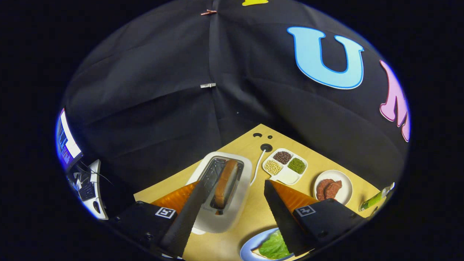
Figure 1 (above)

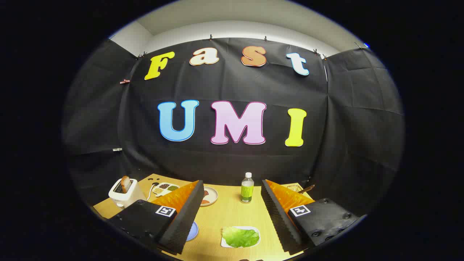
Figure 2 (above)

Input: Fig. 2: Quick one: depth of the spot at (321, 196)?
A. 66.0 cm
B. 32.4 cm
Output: A
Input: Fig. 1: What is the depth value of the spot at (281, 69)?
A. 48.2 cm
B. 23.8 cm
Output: A
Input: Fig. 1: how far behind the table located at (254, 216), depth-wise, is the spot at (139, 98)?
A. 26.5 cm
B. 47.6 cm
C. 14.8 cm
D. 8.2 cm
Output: A
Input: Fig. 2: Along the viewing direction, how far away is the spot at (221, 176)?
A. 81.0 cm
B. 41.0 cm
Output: A
